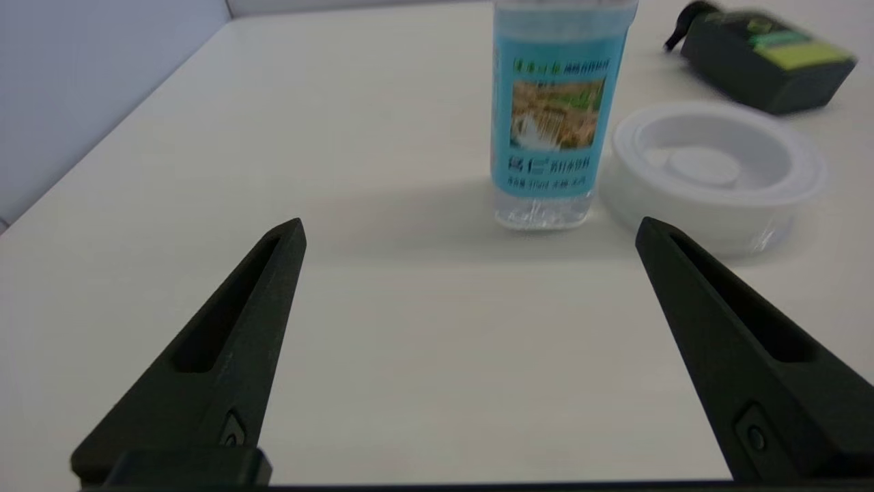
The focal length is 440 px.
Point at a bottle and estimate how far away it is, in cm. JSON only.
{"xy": [560, 36], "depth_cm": 17.8}
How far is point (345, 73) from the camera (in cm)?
42.6
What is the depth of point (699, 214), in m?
0.22
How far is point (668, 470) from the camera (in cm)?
16.0
